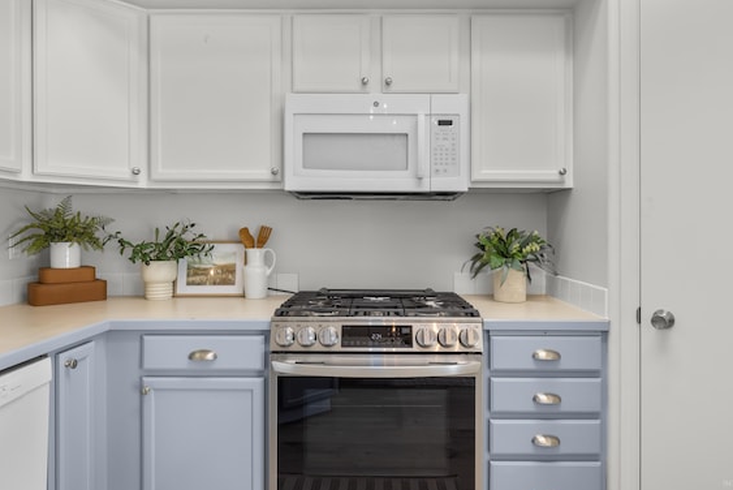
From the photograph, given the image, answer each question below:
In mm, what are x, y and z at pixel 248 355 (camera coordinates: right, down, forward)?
(-439, 407, 1767)

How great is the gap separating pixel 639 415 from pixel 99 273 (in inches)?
98.0

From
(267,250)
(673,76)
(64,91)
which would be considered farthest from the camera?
(267,250)

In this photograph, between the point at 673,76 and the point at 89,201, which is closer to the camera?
the point at 673,76

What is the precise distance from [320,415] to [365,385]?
199 millimetres

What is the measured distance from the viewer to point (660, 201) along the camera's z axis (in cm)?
164

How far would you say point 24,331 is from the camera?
157 centimetres

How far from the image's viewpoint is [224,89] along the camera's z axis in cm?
209

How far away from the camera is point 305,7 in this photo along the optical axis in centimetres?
207

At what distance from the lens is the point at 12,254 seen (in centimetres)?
213

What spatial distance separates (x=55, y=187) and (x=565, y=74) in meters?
2.39

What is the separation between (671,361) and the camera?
1638mm

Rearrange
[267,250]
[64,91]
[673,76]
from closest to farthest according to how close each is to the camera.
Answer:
[673,76] → [64,91] → [267,250]

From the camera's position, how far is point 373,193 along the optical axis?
7.07 ft

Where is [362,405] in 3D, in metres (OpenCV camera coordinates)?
(-0.01, 0.59, 1.75)

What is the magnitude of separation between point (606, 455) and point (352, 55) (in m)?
1.91

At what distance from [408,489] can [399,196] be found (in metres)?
1.23

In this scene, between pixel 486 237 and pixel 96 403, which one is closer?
pixel 96 403

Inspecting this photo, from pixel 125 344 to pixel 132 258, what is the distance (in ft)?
1.92

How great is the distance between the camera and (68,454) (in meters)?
1.60

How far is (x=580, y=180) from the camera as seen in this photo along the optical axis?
201cm

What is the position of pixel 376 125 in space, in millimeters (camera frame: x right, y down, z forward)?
(46, -513, 2019)
